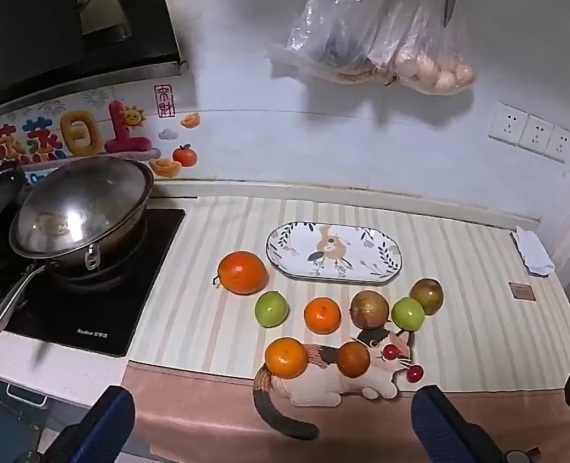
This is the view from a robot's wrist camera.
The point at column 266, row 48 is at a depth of 0.60 m.
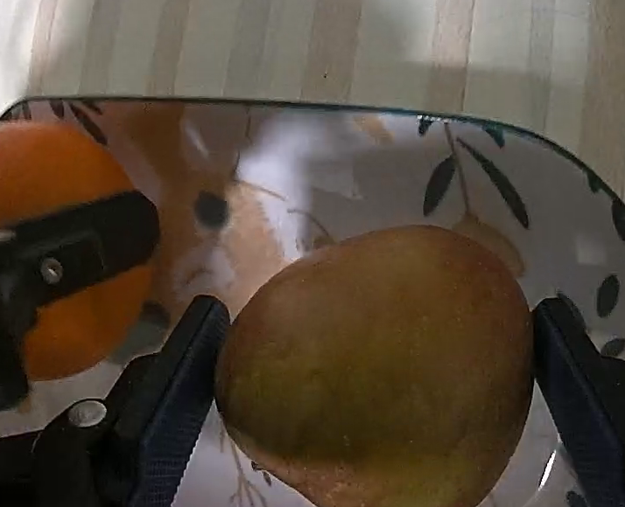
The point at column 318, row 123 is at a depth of 0.13 m.
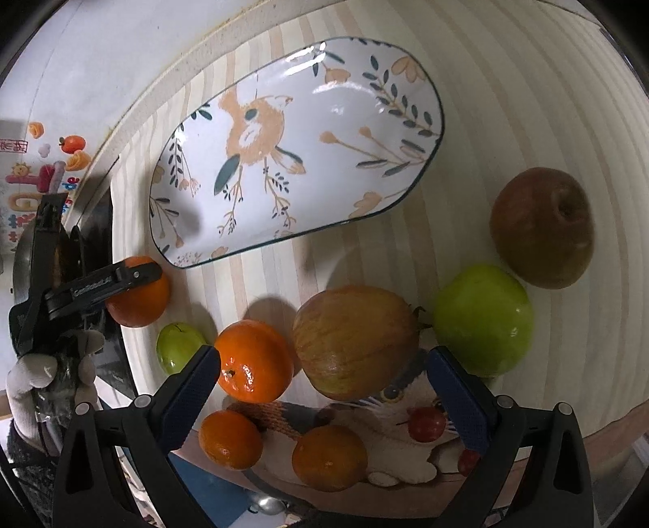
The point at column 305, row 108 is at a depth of 0.16 m.
